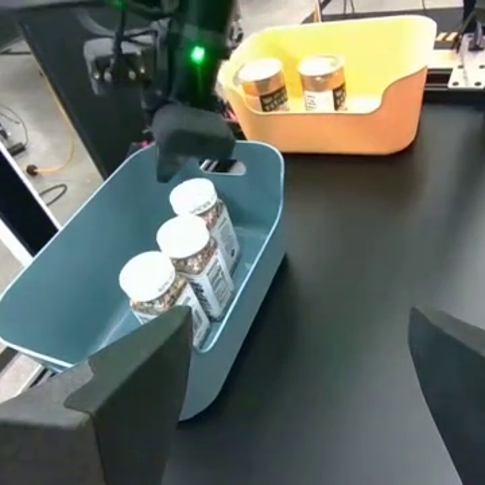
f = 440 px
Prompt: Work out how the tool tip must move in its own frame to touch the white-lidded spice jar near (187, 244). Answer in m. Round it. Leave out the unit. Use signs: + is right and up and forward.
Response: -0.08, -0.07, 0.27

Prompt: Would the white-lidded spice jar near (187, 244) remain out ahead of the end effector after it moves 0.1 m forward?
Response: Yes

